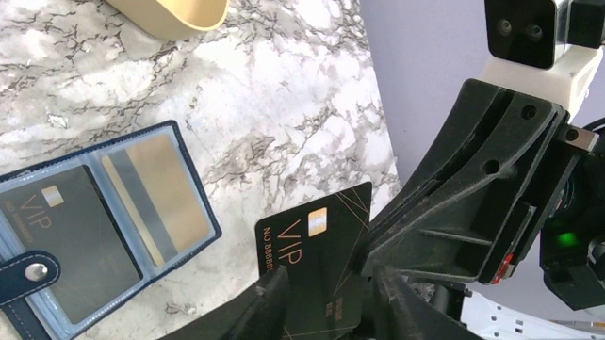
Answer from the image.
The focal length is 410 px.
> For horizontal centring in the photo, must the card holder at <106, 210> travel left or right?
right
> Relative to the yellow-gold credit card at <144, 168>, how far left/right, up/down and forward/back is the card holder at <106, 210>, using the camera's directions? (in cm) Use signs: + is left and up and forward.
(1.3, -3.1, -2.5)
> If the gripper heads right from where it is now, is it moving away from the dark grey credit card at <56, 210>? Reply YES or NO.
YES
